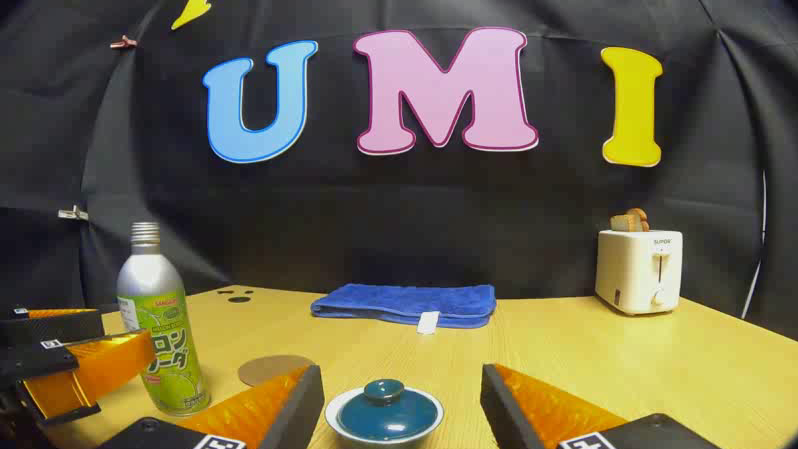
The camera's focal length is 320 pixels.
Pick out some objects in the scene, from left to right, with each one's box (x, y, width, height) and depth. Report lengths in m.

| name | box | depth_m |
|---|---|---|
| green aluminum bottle | [116, 222, 94, 195] | 0.183 |
| blue letter U | [203, 41, 115, 123] | 0.694 |
| brown round coaster | [238, 355, 75, 31] | 0.318 |
| blue towel | [311, 284, 185, 44] | 0.569 |
| pink letter M | [354, 27, 185, 128] | 0.564 |
| white toaster | [596, 230, 87, 84] | 0.448 |
| yellow letter I | [600, 47, 63, 120] | 0.539 |

